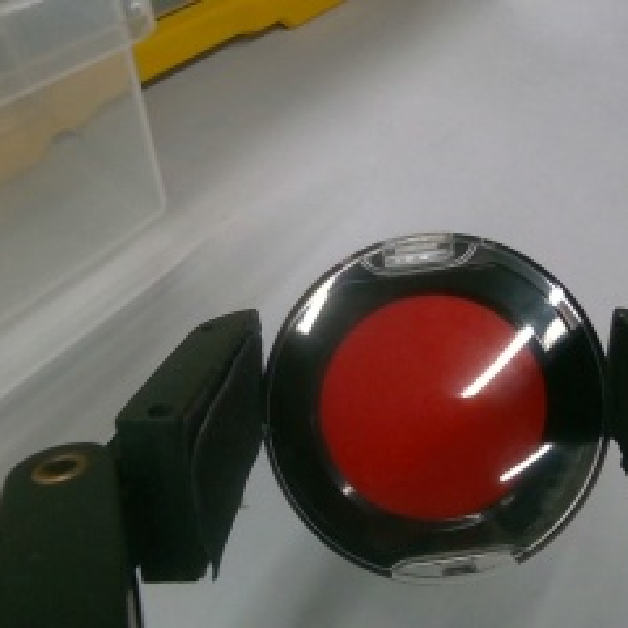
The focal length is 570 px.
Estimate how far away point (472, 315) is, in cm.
8.6
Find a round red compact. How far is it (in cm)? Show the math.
Position in the image: (433, 404)
Opposite edges: (435, 234), (435, 579)
Span in pixels = 579 - 234 = 345 px
True span: about 5.2 cm
Distance from the camera = focal length * true span / span in pixels = 570 * 5.2 / 345 = 8.6 cm
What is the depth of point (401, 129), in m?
0.256
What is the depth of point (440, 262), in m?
0.089
